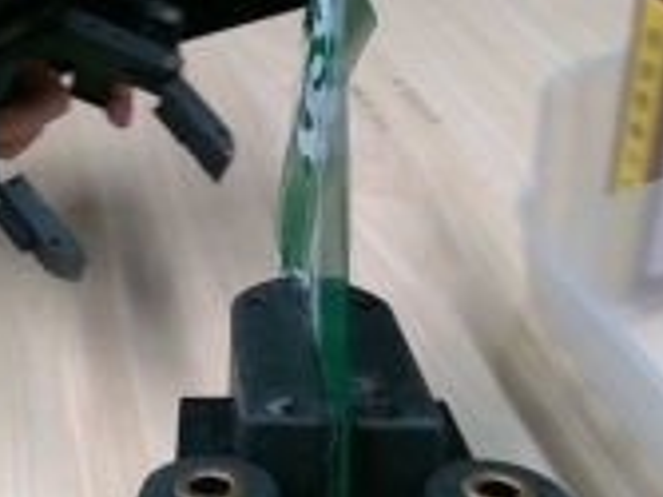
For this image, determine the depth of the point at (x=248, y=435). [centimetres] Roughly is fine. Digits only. 8
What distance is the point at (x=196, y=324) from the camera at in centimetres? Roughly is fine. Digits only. 37
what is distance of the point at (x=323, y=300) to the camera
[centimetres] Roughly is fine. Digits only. 9
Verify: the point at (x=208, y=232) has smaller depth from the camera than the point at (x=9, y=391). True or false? False.
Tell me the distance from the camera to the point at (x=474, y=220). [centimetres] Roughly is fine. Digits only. 40
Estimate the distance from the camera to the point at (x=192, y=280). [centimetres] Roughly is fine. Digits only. 39
